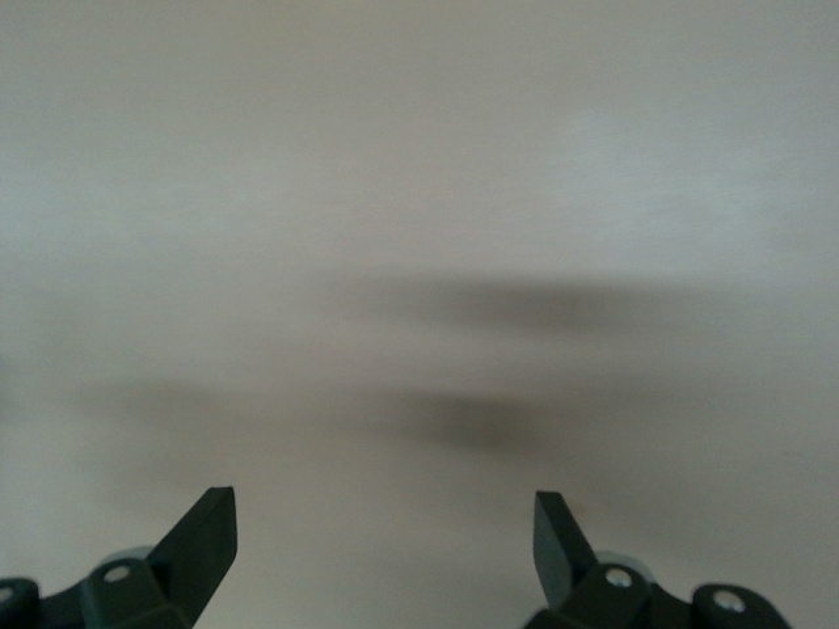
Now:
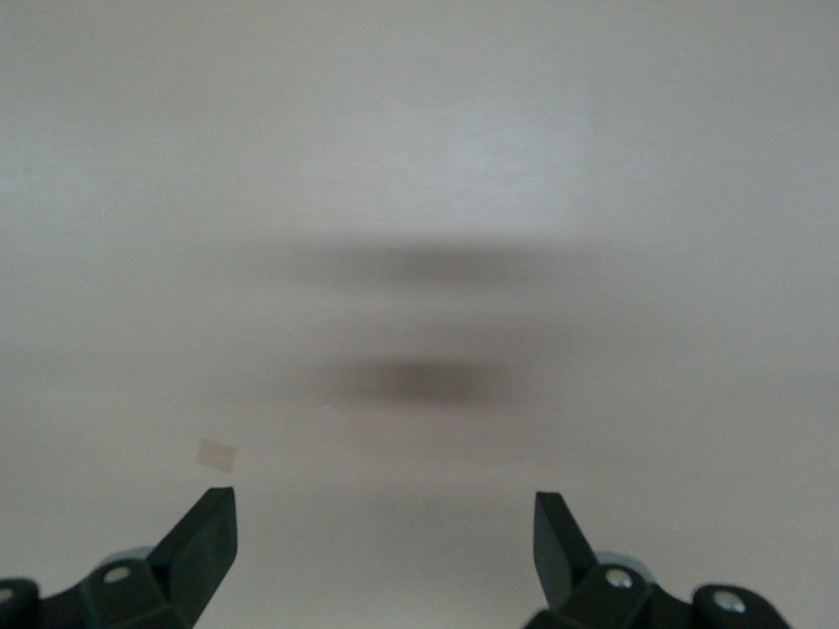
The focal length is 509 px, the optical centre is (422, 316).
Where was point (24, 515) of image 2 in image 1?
[332, 543]
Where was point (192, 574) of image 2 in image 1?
on the gripper
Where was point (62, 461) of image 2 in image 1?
[379, 491]
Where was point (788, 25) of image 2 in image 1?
out of view
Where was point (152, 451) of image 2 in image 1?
[486, 494]
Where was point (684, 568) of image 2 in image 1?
out of view
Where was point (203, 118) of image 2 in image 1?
[607, 94]
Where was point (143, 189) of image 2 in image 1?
[518, 182]
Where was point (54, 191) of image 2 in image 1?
[413, 188]
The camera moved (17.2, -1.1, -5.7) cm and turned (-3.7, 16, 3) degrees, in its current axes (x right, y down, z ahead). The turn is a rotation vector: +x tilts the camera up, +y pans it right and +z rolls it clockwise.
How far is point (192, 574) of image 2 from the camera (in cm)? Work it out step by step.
In image 1: it moves with the camera, so can't triangulate
Depth ≈ 12.1 cm
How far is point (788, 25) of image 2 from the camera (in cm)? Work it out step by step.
In image 1: out of view, so can't triangulate
Depth ≈ 32.2 cm
